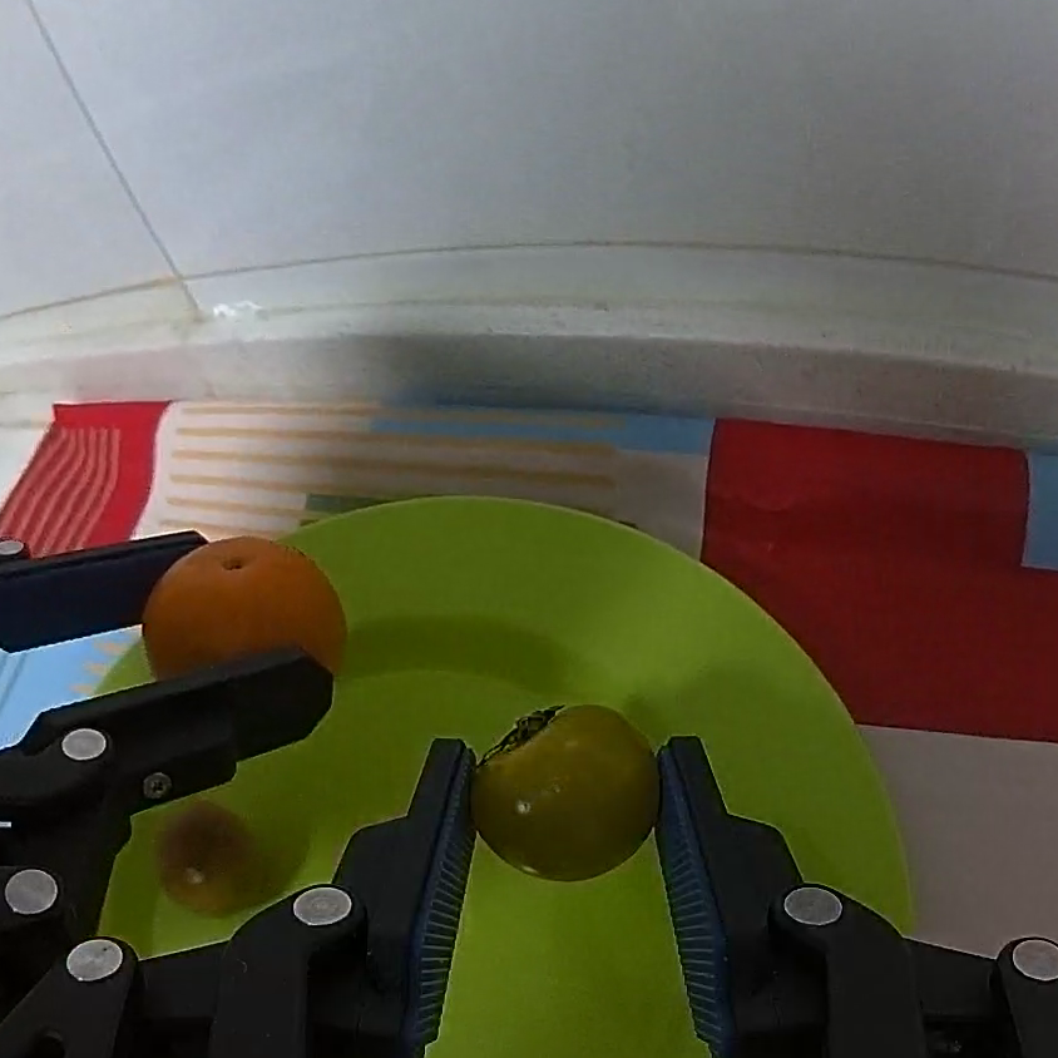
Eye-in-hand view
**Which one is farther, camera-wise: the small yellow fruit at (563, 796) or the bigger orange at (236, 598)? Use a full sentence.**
Of the small yellow fruit at (563, 796) and the bigger orange at (236, 598), the one with the larger depth is the bigger orange.

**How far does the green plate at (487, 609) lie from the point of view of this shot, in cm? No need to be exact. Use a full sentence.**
The green plate at (487, 609) appears at a camera distance of 19 centimeters.

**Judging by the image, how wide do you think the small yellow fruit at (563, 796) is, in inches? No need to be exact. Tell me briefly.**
The small yellow fruit at (563, 796) is roughly 1 inch across.

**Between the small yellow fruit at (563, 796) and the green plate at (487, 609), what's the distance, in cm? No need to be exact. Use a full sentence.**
The distance of the small yellow fruit at (563, 796) from the green plate at (487, 609) is about 9 centimeters.

